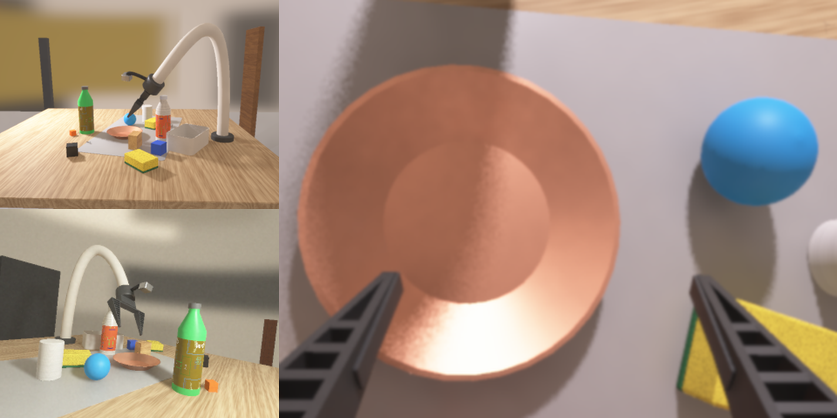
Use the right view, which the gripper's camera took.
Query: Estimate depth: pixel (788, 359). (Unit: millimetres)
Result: 108
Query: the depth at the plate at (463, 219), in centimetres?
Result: 23.8
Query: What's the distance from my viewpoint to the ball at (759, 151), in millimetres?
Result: 238
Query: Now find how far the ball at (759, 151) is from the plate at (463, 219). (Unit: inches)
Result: 6.3
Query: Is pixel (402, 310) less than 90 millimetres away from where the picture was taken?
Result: No.
